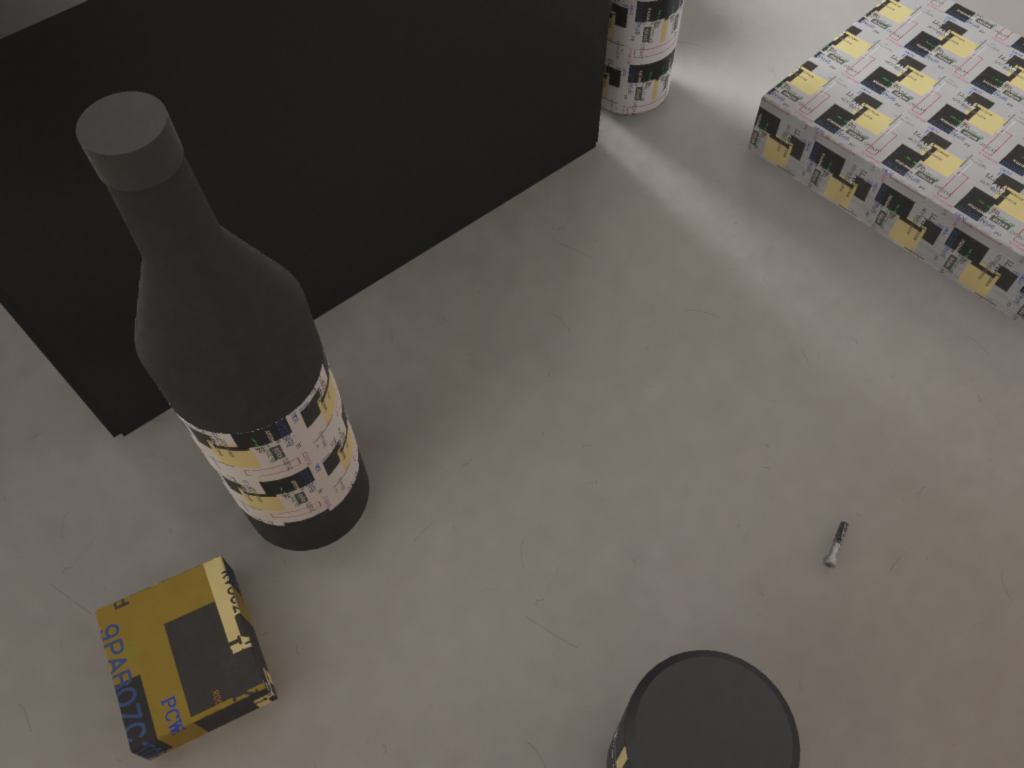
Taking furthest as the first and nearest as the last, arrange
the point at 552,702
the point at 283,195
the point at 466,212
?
the point at 466,212 → the point at 283,195 → the point at 552,702

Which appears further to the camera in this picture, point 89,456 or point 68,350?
point 89,456

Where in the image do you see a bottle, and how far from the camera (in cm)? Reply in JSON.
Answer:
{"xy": [228, 337], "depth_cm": 36.8}

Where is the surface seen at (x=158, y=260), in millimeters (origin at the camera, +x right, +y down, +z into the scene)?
(-133, -47, 340)

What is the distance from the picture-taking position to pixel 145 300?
14.32 inches

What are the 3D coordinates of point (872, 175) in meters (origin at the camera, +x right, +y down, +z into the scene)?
(0.252, -0.146, 0.631)

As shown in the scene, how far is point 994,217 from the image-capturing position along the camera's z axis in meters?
0.597

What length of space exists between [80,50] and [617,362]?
1.181ft

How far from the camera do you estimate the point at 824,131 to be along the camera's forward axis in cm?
64.0

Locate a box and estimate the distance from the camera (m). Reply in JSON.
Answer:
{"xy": [183, 658], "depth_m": 0.480}

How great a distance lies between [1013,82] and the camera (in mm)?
663

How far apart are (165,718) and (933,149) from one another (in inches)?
23.73

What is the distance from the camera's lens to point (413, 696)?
1.627 ft

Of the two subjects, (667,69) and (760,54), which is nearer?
(667,69)

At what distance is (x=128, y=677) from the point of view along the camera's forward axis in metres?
0.475

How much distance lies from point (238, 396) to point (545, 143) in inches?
14.13

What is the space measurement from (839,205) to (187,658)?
0.536 m

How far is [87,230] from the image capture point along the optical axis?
455 millimetres

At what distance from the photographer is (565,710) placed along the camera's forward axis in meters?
0.491
